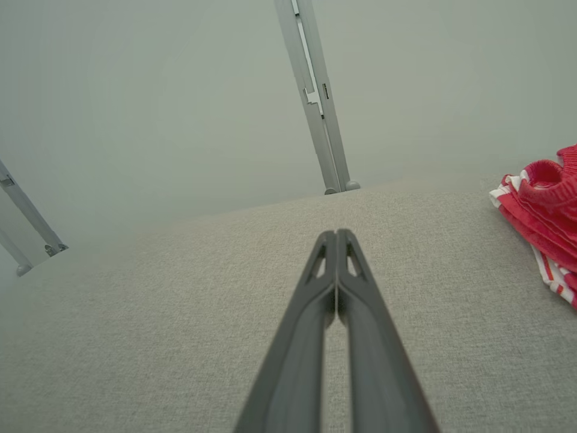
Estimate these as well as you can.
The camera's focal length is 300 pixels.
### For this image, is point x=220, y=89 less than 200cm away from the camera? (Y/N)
Y

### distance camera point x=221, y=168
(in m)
approx. 0.860m

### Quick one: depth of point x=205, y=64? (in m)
approx. 0.730m

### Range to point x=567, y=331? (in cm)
approx. 17.8cm

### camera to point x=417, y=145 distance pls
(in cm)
approx. 71.6cm

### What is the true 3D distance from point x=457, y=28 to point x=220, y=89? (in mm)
approx. 557mm

